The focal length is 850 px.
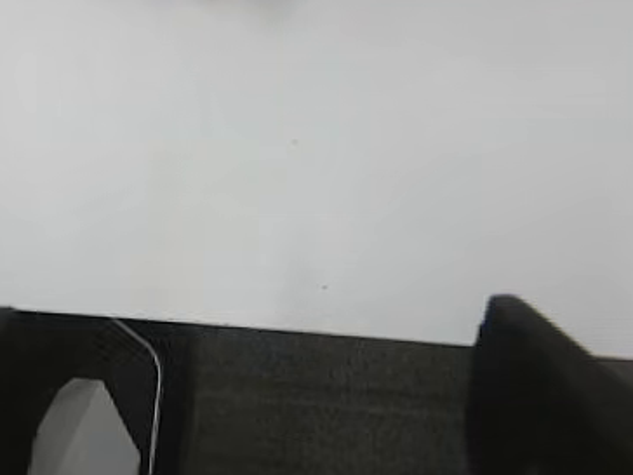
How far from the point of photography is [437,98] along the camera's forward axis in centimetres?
28.6

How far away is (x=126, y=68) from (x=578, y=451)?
0.22 m

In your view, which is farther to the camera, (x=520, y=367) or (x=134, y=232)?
(x=134, y=232)

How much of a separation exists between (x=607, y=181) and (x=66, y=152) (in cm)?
18.0

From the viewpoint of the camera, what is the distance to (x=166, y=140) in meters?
0.28

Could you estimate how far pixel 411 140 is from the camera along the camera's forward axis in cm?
28.6

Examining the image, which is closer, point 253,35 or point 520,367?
point 520,367

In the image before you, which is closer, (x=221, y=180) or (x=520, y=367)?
(x=520, y=367)

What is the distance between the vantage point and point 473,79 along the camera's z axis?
287 millimetres

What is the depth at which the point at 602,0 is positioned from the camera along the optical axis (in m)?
0.29

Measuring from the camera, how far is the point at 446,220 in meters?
0.29

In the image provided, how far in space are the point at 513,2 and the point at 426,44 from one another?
0.03m

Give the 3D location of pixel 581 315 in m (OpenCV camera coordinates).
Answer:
(0.088, 0.026, 0.292)

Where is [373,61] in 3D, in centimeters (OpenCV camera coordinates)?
(1.9, -5.9, 28.5)

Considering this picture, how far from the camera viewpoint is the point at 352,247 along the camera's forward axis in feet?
0.94

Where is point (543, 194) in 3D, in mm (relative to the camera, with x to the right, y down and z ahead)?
(75, -15, 290)

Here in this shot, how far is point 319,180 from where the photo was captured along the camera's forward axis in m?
0.28

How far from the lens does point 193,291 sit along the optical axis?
283mm

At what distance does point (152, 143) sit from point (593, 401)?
21.1cm

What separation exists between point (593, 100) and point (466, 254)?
0.07m

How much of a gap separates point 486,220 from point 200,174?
0.10m
